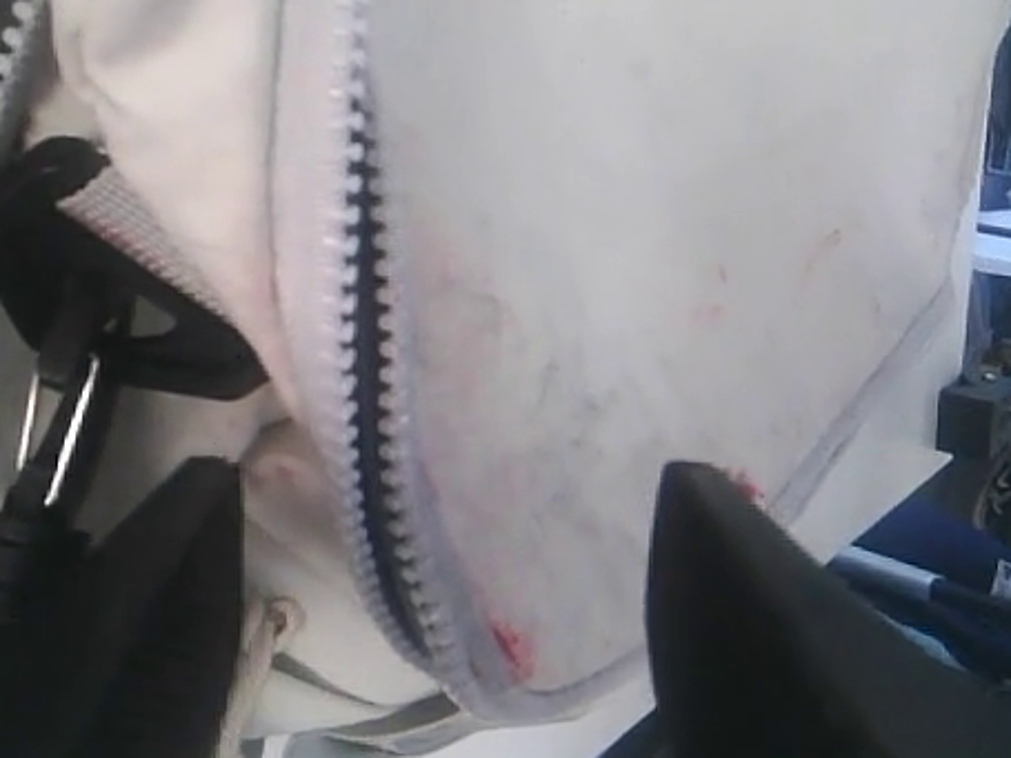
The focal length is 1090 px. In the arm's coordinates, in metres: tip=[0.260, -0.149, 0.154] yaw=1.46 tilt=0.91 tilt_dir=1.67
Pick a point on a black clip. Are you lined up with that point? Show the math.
Black clip: pixel (118, 276)
Spot straight below the gripper: (355, 487)
Offset right in the picture ≈ -0.010 m
Offset up in the picture ≈ 0.022 m
Picture right, in the arm's axes = (cos(yaw), sin(yaw)) = (cos(1.46), sin(1.46)) = (0.111, 0.994)
Picture up, in the arm's axes = (-sin(yaw), cos(yaw)) = (-0.994, 0.111)
Move = offset right × picture right + offset up × picture up = -0.010 × (0.111, 0.994) + 0.022 × (-0.994, 0.111) = (-0.023, -0.007) m
New position = tip + move = (0.260, -0.149) + (-0.023, -0.007) = (0.237, -0.156) m
Distance to move = √((-0.023)² + (-0.007)²) = 0.024 m
Lined up (within 0.02 m)? 0.024 ≥ 0.02, so no
